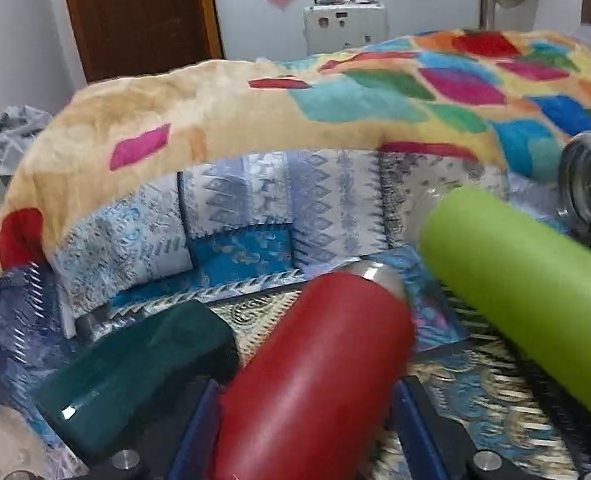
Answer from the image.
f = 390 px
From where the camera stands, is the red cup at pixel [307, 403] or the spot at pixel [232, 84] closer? red cup at pixel [307, 403]
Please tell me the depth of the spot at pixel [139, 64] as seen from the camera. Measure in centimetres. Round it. 226
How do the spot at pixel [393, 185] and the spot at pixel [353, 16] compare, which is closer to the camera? spot at pixel [393, 185]
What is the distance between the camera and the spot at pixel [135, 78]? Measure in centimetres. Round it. 68
